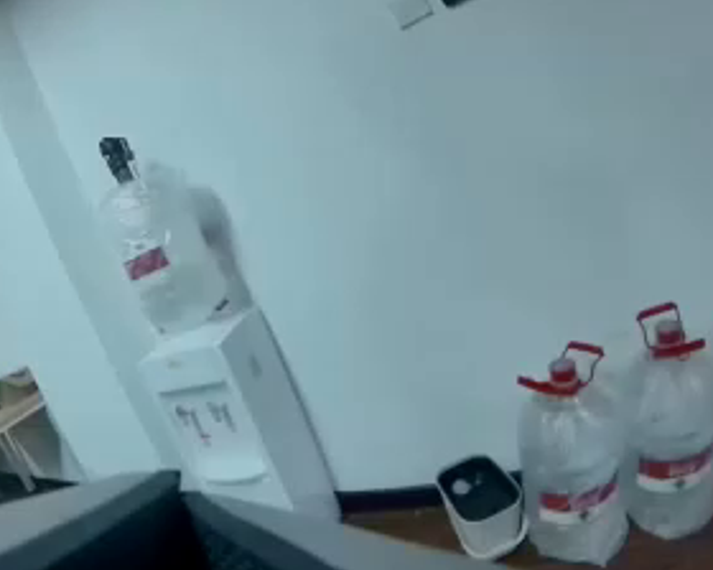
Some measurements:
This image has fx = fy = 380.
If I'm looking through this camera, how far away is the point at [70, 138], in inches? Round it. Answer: 43 in
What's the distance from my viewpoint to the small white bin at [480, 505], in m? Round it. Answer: 1.15 m
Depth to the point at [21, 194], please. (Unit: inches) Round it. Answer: 36 in
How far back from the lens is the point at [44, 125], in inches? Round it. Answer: 40 in
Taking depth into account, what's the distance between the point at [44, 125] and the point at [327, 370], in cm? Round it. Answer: 135 cm
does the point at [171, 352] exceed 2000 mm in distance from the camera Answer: no
